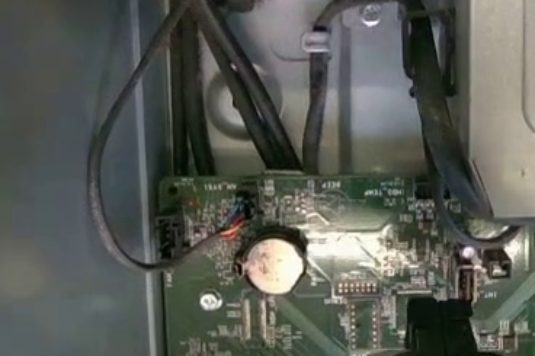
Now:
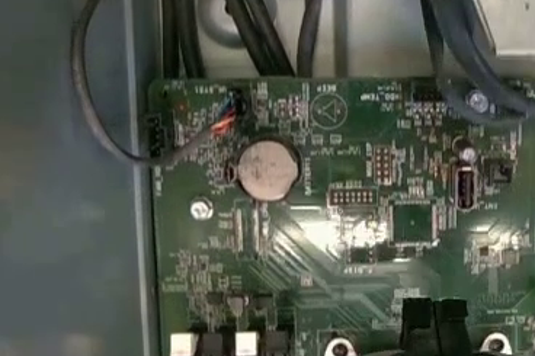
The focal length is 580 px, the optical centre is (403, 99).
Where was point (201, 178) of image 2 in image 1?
[210, 271]
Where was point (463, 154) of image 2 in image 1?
[463, 252]
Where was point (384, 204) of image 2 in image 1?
[387, 293]
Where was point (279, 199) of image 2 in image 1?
[286, 292]
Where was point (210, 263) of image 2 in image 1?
[218, 351]
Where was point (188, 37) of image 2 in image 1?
[197, 130]
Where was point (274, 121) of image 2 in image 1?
[280, 216]
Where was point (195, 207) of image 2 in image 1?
[204, 298]
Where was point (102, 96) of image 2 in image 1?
[116, 209]
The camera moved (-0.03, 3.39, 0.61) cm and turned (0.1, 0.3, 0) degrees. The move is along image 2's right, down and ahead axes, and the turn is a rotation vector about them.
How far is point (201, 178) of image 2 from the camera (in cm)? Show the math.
Match in image 1: (210, 271)
Lens distortion: small
Without the rotation = (210, 271) rotated by (-0.1, -0.3, 0) degrees = (207, 272)
Parallax in y = 272 − 178 = 94 px
Pixels from centre = 272 − 99 = 173 px
Depth = (focal length × move down − pixels from centre × move ahead) / parallax = (580 × 3.39 − 173 × 0.61) / 94 = (1966.2 − 105.53) / 94 = 1860.67 / 94 = 19.8 cm
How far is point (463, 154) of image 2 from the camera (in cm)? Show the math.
Match in image 1: (463, 252)
Lens distortion: small
Without the rotation = (463, 252) rotated by (-0.1, -0.3, 0) degrees = (460, 253)
Parallax in y = 253 − 154 = 99 px
Pixels from centre = 253 − 99 = 154 px
Depth = (focal length × move down − pixels from centre × move ahead) / parallax = (580 × 3.39 − 154 × 0.61) / 99 = (1966.2 − 93.94) / 99 = 1872.26 / 99 = 18.9 cm
